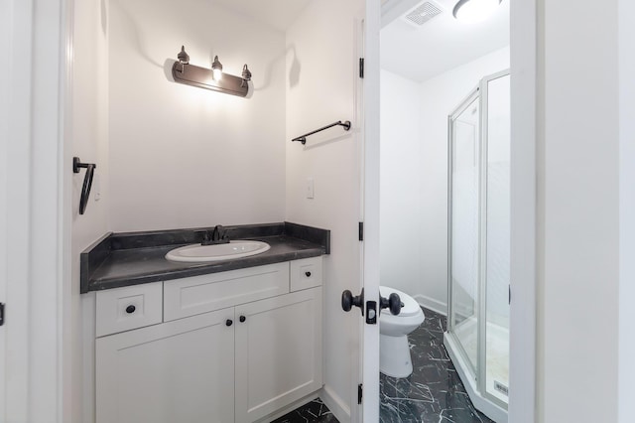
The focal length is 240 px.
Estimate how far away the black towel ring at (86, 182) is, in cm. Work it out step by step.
Endpoints: (80, 158), (80, 214)
Actual size ≈ 18.9 cm
Size in the image = 214 - 158 = 56 px
Depth = focal length × actual size / size in the image = 240 × 18.9 / 56 = 81.0 cm
